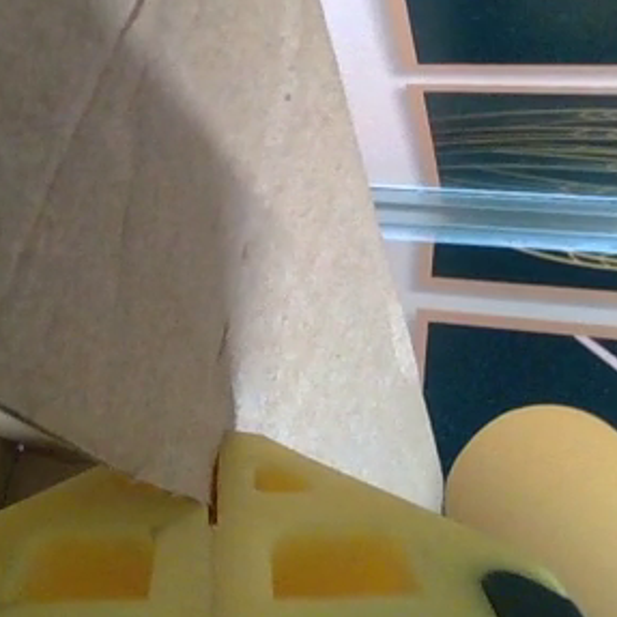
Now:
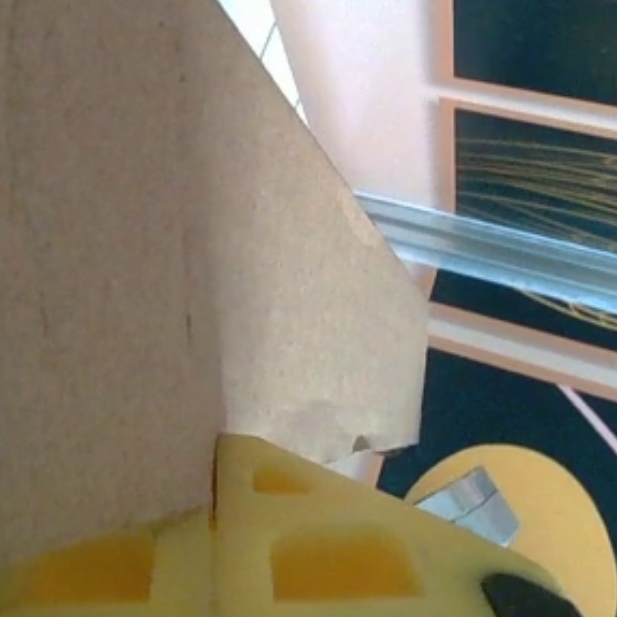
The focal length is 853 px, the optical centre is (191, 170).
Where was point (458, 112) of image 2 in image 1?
[428, 95]
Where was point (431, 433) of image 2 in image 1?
[458, 408]
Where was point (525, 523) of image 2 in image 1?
[566, 477]
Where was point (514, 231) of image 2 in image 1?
[502, 192]
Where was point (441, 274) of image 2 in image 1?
[438, 247]
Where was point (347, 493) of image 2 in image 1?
on the gripper
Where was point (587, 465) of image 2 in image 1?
out of view
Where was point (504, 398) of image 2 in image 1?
[524, 359]
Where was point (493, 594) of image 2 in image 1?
on the gripper
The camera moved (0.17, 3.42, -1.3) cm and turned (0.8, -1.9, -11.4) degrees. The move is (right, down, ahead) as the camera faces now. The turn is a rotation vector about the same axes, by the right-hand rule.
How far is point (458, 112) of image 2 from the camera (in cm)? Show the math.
Same point in image 1: (428, 95)
Lens distortion: small
Without the rotation = (428, 95) rotated by (-0.8, 1.9, 11.4) degrees = (468, 158)
Parallax in y = 158 - 112 = 46 px
Pixels from centre = 158 - 170 = -12 px
Depth = (focal length * move down - pixels from centre * move ahead) / parallax = (853 * 3.42 - (-12) * (-1.3)) / 46 = (2917.26 - 15.6) / 46 = 2901.66 / 46 = 63.1 cm
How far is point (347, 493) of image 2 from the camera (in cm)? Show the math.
Same point in image 1: it moves with the camera, so can't triangulate
Depth by eye: about 7.7 cm
